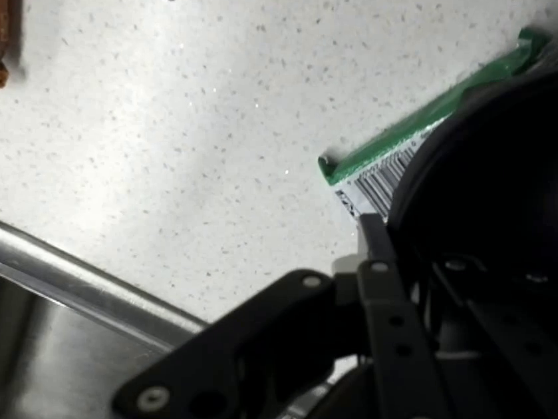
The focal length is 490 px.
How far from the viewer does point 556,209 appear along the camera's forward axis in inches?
7.07

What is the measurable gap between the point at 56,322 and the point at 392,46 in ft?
1.556

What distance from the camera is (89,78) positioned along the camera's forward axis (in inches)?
10.05

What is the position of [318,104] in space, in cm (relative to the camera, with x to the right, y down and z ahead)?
(2.0, -5.2, 23.9)

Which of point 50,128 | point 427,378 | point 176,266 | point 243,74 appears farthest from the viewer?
point 176,266

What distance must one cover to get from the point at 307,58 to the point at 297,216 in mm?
88

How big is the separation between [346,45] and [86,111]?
14.4 cm

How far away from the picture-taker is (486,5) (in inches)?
7.99

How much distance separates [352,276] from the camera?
0.421 feet

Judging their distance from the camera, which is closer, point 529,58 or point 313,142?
point 529,58

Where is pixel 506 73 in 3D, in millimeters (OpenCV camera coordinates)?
(95, -57, 198)

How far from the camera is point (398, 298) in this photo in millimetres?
106

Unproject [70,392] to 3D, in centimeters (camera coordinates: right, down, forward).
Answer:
(-24.7, 21.6, 59.9)

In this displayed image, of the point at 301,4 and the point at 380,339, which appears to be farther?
the point at 301,4

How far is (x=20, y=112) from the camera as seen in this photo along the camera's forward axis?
274 mm

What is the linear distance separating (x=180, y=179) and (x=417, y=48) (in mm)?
144

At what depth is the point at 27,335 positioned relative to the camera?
55.2 centimetres

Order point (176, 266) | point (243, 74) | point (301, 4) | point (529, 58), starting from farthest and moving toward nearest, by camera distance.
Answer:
point (176, 266), point (243, 74), point (301, 4), point (529, 58)

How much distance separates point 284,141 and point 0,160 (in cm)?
17.2

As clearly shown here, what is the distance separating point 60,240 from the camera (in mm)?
316

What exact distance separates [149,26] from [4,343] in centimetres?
45.2

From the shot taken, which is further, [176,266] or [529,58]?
[176,266]

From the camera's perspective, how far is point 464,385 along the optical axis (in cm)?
8.6
